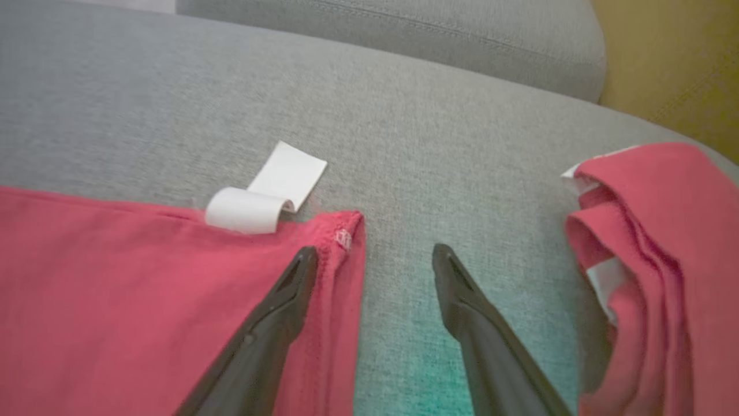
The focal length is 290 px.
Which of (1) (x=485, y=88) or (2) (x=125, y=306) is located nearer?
(2) (x=125, y=306)

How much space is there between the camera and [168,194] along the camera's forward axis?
0.119m

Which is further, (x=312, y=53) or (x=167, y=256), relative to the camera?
(x=312, y=53)

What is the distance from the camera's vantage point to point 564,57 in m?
0.316

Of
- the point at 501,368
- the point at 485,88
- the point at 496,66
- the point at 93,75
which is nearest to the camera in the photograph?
the point at 501,368

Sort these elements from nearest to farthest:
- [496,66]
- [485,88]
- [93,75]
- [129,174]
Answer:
[129,174] → [93,75] → [485,88] → [496,66]

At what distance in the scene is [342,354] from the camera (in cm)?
9.8

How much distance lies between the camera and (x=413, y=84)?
0.636 ft

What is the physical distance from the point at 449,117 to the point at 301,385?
0.165m

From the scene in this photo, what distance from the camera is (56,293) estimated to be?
0.091m

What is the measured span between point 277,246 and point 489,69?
1.079ft

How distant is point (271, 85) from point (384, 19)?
8.20 inches

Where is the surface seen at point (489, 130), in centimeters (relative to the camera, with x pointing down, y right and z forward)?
(-6.3, 7.5, 17.8)

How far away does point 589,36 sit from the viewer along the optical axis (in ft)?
1.083

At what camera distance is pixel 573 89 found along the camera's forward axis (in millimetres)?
335

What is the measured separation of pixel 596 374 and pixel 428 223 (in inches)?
3.65

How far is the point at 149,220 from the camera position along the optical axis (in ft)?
0.354

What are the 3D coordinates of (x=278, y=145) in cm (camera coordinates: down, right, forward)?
(-4.2, -4.6, 14.1)

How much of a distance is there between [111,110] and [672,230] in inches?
9.61

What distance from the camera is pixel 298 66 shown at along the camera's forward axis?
0.599 ft

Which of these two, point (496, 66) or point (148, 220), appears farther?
point (496, 66)

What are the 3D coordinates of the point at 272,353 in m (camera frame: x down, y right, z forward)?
(0.030, -0.024, 0.070)

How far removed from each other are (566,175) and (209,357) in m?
0.166
